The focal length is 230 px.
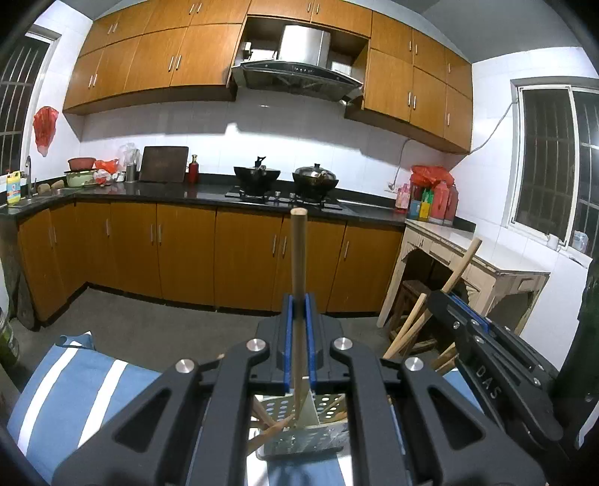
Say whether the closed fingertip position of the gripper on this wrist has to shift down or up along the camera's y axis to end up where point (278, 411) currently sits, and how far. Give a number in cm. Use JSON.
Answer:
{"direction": "down", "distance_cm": 16.0}

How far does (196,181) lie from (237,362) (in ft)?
5.988

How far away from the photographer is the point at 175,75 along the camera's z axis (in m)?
1.057

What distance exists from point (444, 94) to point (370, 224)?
4.471 ft

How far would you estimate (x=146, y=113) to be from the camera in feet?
4.599

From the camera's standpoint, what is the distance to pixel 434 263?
4.973 feet

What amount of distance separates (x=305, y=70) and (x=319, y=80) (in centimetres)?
12.9

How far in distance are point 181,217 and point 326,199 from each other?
103.9 centimetres

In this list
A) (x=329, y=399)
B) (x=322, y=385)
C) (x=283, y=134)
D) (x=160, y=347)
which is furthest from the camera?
(x=283, y=134)

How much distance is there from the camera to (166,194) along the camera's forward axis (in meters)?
1.191

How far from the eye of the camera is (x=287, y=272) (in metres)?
1.413

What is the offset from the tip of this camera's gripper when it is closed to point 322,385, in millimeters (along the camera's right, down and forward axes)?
(8, 11, -67)

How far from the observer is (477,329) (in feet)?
0.327

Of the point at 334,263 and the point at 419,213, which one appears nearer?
the point at 334,263

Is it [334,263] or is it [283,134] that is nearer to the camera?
[334,263]

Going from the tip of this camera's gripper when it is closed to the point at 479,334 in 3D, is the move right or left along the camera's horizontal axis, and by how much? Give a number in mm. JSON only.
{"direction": "right", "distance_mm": 106}

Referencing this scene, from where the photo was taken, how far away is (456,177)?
173.6cm

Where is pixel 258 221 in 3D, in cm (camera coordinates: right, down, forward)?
(-22.7, -12.4, 127.9)

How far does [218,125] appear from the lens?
5.104 feet

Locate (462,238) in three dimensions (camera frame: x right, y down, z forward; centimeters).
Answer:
(94.8, -3.2, 109.2)

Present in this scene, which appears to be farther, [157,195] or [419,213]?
[419,213]

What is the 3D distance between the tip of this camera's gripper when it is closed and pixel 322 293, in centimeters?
141.6

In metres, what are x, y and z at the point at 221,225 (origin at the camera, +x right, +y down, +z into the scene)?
(-0.440, -0.106, 1.253)

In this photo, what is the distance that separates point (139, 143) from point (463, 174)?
9.425 ft

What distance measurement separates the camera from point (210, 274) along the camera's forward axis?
135.1 centimetres

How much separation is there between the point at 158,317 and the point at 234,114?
158.4cm

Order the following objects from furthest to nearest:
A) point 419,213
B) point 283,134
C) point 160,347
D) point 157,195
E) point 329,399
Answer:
point 419,213 → point 283,134 → point 157,195 → point 160,347 → point 329,399
